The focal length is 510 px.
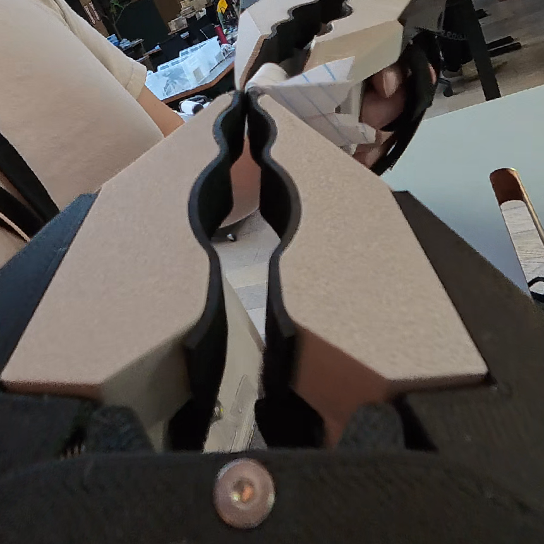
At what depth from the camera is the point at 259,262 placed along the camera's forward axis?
8.218ft

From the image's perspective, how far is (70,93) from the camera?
0.941 ft

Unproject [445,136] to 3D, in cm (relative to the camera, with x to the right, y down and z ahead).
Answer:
(17.5, -14.0, 50.5)

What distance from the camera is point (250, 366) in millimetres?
350

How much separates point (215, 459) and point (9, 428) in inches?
1.00

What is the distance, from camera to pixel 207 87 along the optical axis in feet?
9.738

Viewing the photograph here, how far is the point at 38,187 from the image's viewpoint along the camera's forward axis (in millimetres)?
248

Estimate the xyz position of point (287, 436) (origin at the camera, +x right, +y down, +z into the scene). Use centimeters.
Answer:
(0.7, 8.1, 30.2)

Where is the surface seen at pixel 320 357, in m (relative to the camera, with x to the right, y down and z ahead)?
(0.006, 0.010, 0.074)

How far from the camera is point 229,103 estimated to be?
11.7 centimetres

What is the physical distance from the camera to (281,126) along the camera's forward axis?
0.111 metres

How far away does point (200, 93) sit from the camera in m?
2.920

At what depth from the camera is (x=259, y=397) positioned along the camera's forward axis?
331 mm
